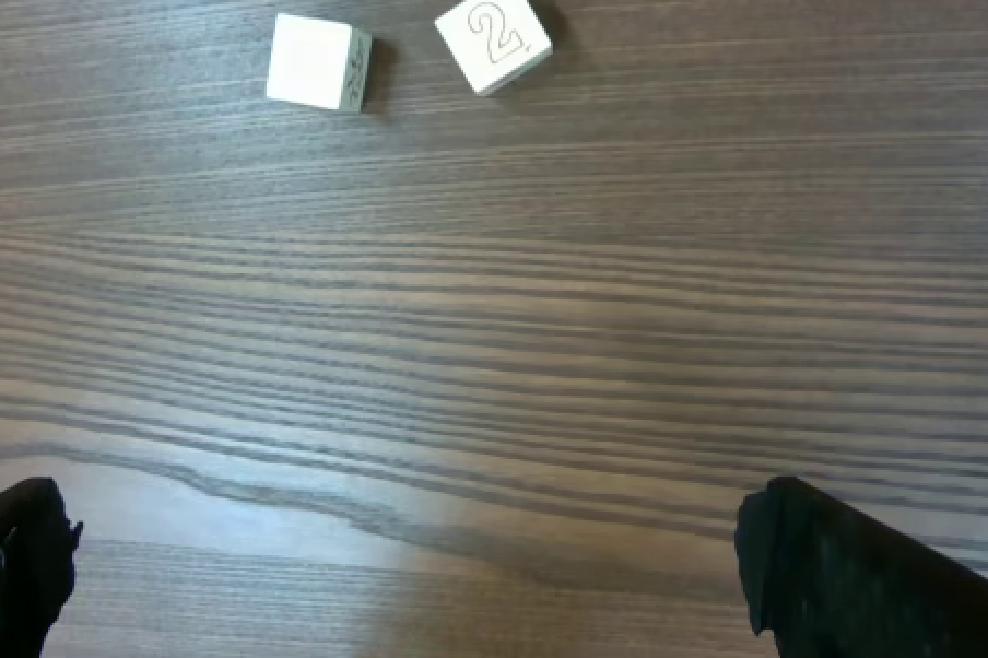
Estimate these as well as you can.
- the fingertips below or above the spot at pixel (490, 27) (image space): Below
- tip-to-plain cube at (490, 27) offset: Right 25mm / up 39mm / forward 181mm
